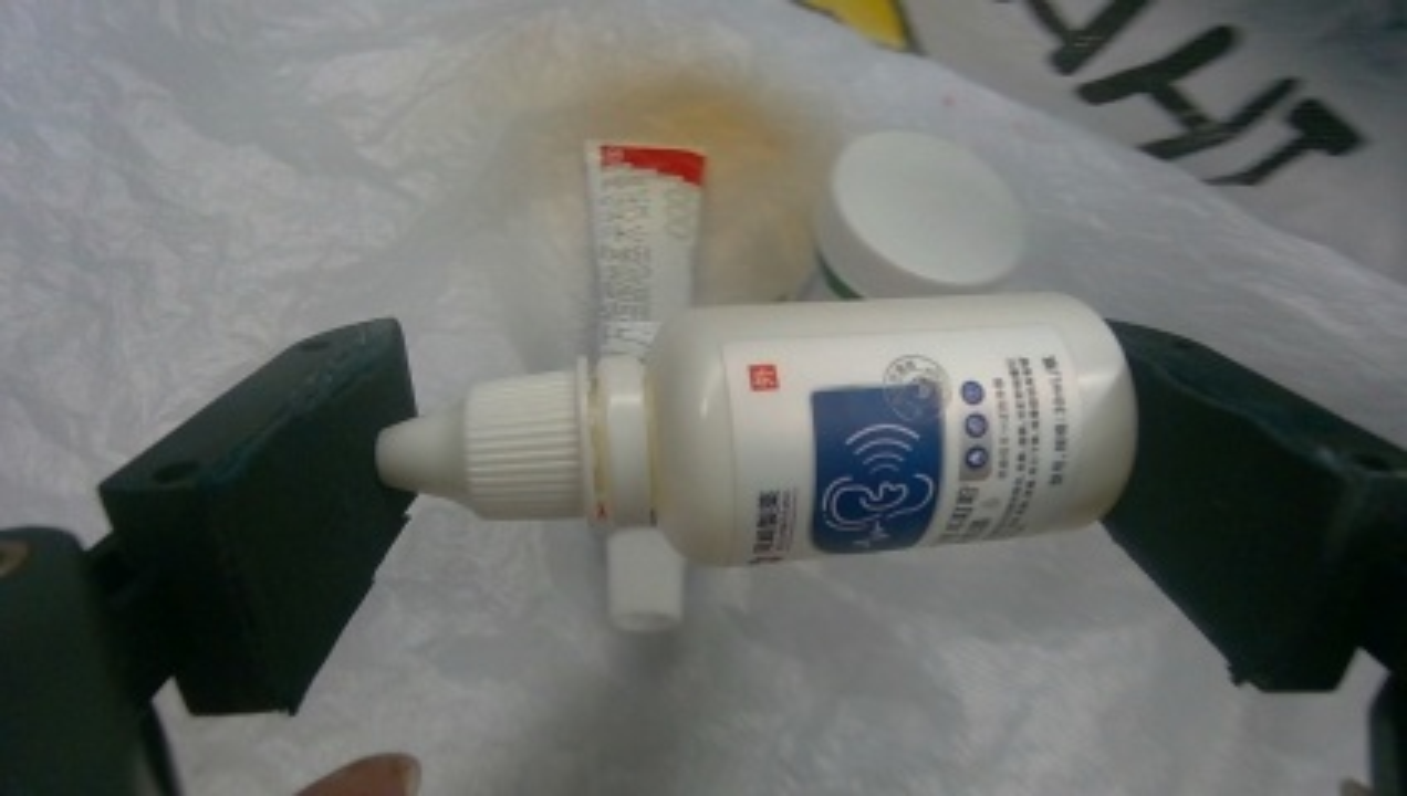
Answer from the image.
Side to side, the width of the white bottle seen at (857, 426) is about 3 cm.
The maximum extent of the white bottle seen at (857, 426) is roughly 8 cm.
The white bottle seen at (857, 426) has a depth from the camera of 7 cm.
